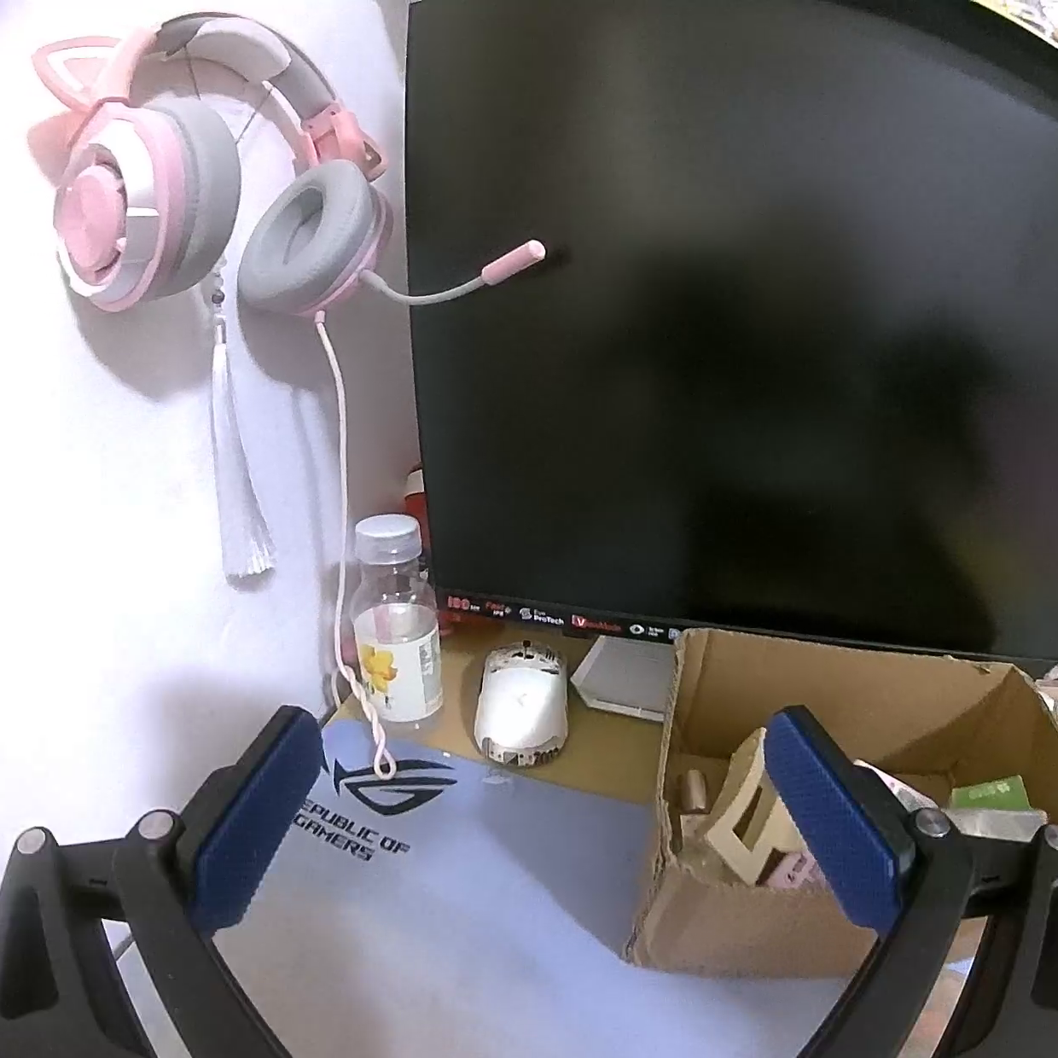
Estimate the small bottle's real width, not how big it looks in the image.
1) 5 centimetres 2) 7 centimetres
1) 5 centimetres
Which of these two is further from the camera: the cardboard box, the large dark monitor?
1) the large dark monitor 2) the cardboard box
2) the cardboard box
